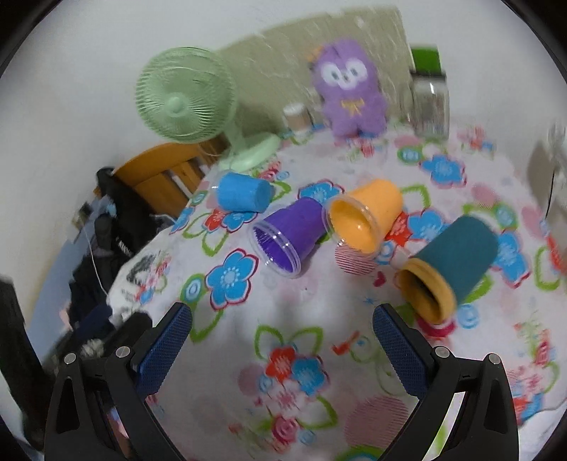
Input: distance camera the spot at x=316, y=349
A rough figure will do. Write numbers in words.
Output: Twenty centimetres.
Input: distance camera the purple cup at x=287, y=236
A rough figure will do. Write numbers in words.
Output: Twenty-one centimetres.
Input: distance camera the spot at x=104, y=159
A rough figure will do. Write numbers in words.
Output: Seventy-two centimetres.
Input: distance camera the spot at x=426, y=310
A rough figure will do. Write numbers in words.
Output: Seventeen centimetres.
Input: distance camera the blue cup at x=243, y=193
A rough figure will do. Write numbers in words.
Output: Thirty-two centimetres.
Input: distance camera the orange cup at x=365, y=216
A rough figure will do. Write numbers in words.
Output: Twenty centimetres.
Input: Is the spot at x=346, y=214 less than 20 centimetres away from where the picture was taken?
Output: No.
